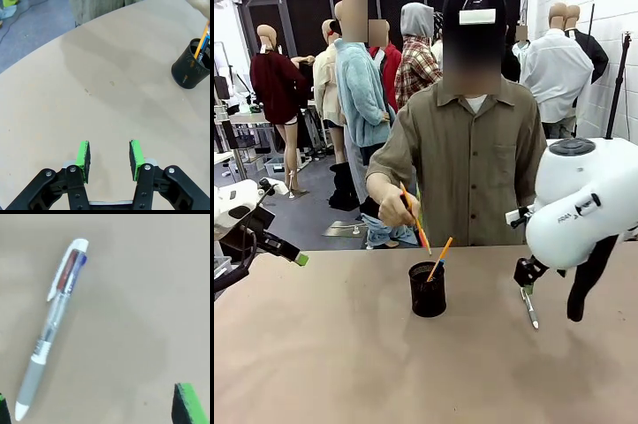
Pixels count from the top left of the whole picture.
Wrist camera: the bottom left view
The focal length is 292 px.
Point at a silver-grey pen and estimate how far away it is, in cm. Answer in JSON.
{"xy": [54, 324], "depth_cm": 20.1}
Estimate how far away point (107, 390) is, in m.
0.223
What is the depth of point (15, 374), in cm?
21.0
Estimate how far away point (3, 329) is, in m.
0.203
